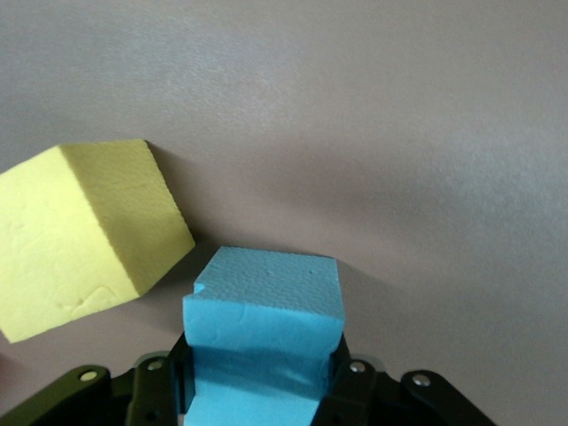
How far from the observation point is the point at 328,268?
0.542 feet

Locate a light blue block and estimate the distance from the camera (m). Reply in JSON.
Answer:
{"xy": [264, 333], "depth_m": 0.126}

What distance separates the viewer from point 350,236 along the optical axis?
0.570ft

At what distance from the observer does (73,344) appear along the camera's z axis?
20.6cm

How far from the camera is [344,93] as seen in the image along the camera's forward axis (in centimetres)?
15.7

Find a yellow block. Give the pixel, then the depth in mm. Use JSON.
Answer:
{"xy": [81, 234], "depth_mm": 121}

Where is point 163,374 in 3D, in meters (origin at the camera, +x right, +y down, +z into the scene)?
(-0.039, 0.051, 0.109)

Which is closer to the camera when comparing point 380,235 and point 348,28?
point 348,28

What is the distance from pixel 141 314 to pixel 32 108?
4.79 inches

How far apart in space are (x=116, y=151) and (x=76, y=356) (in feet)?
0.462

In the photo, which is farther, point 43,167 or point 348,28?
point 348,28

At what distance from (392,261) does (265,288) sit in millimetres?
73

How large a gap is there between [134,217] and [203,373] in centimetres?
6.8

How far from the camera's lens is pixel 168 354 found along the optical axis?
12.5cm

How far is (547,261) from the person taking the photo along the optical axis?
16.8 centimetres

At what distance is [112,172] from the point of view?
13.6cm

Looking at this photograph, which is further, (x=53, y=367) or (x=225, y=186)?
(x=53, y=367)

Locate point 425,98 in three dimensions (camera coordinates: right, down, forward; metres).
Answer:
(0.063, -0.053, 0.155)

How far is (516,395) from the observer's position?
18.8cm
